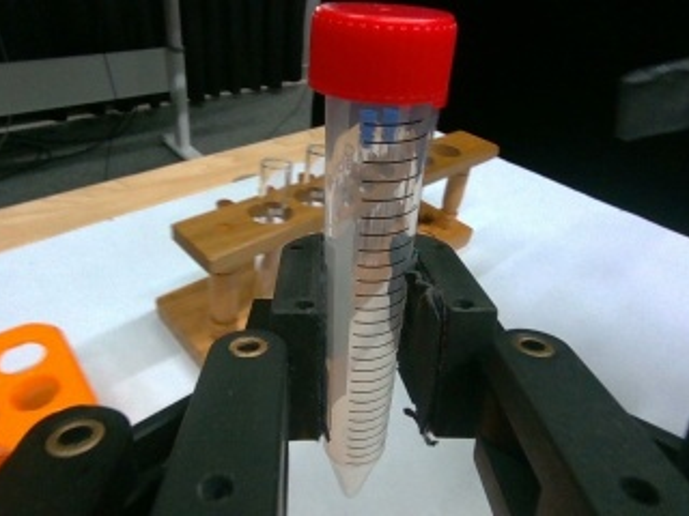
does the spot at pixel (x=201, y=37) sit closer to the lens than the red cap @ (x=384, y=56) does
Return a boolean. False
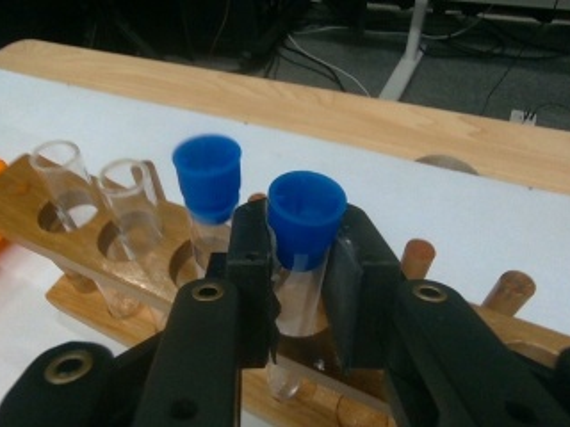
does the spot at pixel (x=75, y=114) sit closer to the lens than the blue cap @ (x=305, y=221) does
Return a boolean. False
